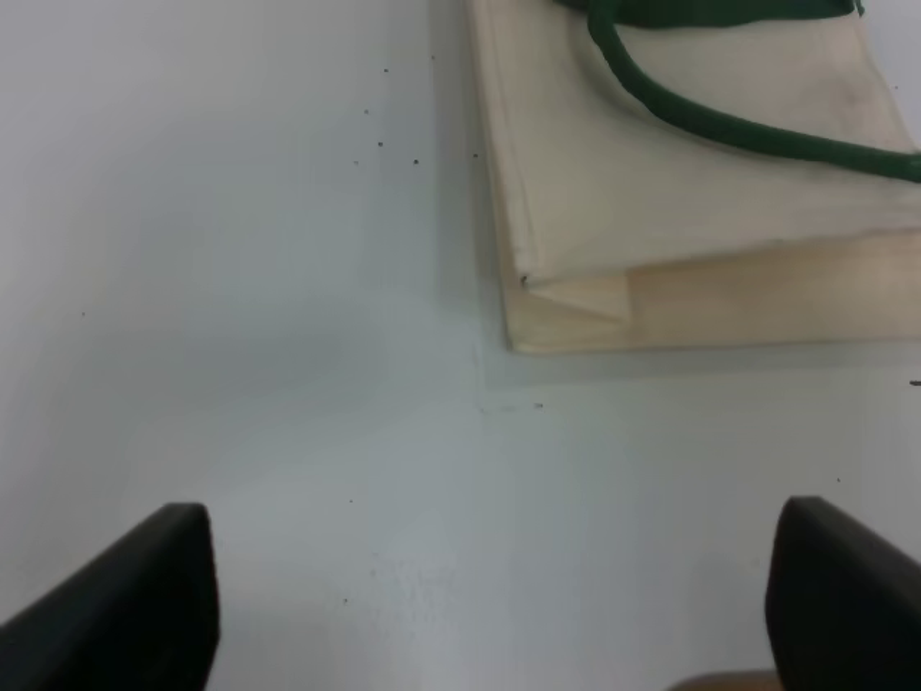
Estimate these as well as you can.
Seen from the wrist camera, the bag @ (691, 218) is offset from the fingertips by 0.102 metres to the right.
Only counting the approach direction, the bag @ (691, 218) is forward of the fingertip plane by 0.295 metres.
